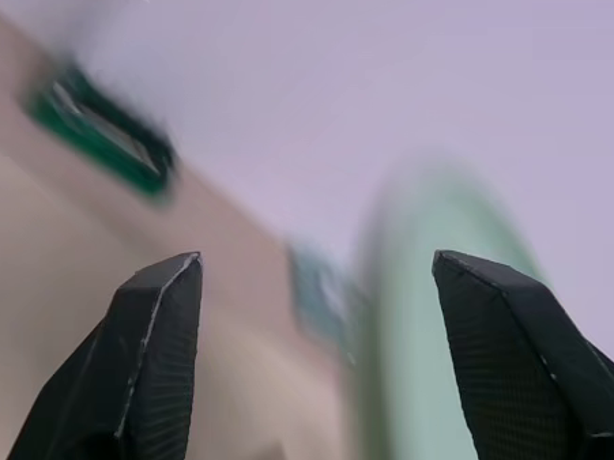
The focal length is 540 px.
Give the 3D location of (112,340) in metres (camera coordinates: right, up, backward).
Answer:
(-0.025, -0.014, -0.068)

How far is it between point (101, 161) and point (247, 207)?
221mm

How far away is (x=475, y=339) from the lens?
0.086 m

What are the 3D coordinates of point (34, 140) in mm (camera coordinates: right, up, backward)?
(-227, 75, -433)

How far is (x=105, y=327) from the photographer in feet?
0.232

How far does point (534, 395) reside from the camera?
68mm

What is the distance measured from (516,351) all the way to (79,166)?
0.460 meters

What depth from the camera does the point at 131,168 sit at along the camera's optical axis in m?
0.511

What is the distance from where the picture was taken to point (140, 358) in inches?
2.57

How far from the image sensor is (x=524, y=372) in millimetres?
70

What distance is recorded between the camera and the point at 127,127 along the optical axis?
1.753ft

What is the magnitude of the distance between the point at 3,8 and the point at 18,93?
129mm

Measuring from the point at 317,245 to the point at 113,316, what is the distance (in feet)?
2.113

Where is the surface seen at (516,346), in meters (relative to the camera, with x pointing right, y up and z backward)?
(0.027, -0.015, -0.073)

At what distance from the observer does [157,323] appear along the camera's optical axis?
7.2cm

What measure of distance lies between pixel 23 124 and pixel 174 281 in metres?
0.425

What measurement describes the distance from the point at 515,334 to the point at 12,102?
0.477m

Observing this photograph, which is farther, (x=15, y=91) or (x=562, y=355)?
(x=15, y=91)

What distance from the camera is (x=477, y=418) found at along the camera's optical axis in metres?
0.085

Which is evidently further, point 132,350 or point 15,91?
point 15,91
